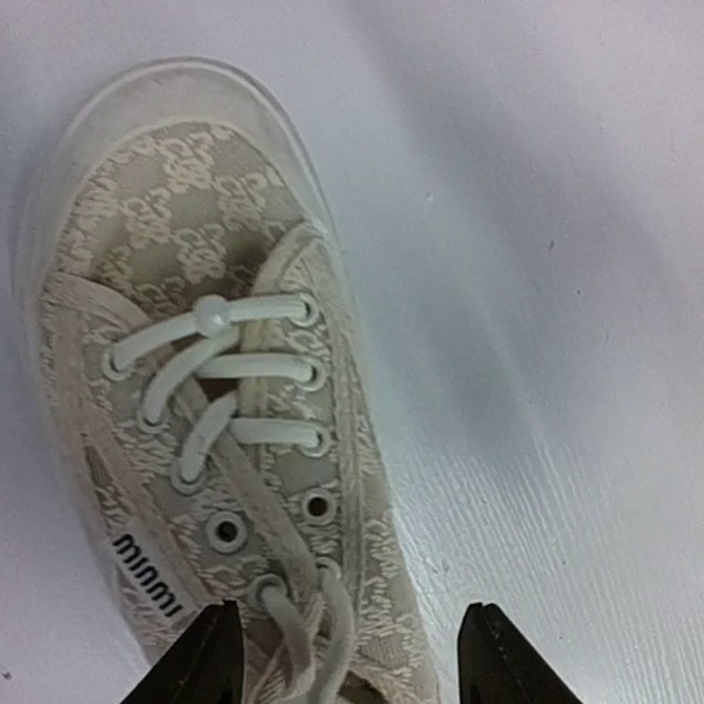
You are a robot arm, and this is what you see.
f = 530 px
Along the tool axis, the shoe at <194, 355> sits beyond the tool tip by 1.7in.
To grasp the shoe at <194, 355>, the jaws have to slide left.
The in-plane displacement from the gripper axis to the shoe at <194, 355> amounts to 1.5in left and 1.5in up.
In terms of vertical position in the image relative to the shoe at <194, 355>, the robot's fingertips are further down.
